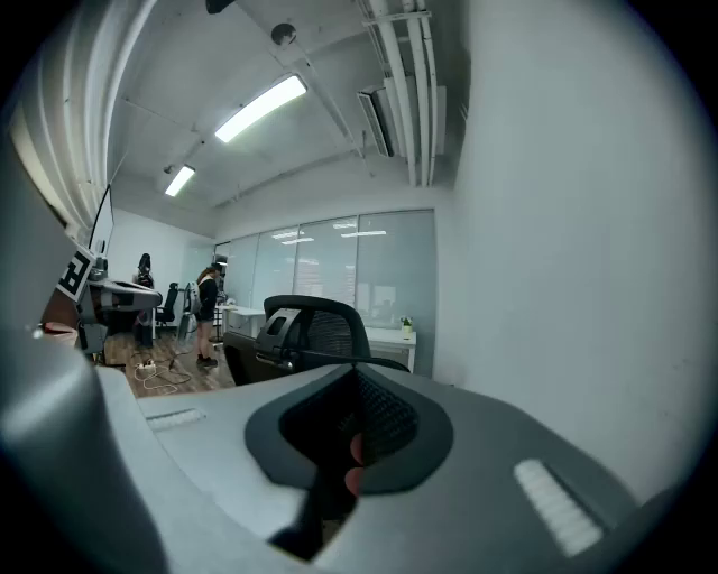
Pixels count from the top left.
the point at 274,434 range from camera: 77 mm
